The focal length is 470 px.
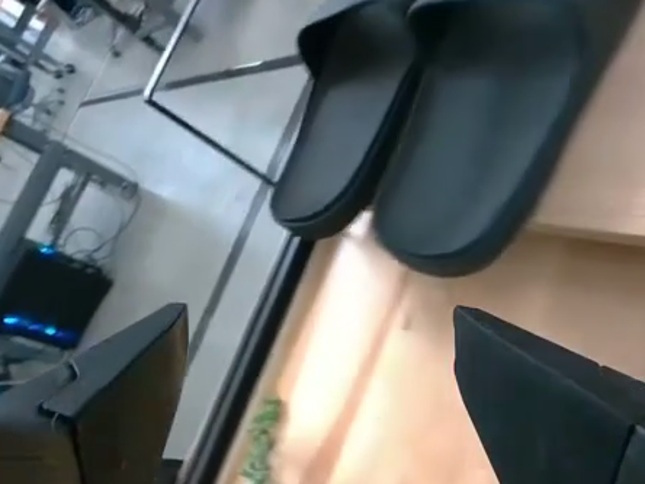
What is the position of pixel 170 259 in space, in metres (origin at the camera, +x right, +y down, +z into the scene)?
(-0.770, 0.088, 2.325)

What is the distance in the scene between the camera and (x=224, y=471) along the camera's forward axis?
0.348 m

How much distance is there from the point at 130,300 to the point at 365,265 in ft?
7.697

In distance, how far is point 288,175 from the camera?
1.106 feet

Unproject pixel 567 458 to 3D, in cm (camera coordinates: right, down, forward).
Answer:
(3.6, 3.2, 7.1)

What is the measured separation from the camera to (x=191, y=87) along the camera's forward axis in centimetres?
299.6

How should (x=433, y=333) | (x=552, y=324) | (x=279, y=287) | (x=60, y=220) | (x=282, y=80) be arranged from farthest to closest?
1. (x=60, y=220)
2. (x=282, y=80)
3. (x=279, y=287)
4. (x=433, y=333)
5. (x=552, y=324)

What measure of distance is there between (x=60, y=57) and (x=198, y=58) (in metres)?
1.517

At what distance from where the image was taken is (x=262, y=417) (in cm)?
35.8

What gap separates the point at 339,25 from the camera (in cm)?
32.6

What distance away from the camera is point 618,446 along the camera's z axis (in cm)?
6.2

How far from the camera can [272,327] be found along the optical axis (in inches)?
15.29

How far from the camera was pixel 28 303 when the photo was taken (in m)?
2.348

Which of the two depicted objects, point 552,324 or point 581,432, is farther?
point 552,324

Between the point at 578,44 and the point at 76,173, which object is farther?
the point at 76,173

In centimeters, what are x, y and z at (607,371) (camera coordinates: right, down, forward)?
(4.4, 2.0, 7.6)

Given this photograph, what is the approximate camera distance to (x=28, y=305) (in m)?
2.353

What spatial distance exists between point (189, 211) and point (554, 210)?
2298mm

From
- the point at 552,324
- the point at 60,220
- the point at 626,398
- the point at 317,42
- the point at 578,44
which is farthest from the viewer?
the point at 60,220

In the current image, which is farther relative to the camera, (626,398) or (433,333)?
(433,333)

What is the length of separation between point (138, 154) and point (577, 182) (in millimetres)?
3247

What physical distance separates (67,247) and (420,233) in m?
2.940

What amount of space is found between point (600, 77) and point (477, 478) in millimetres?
218
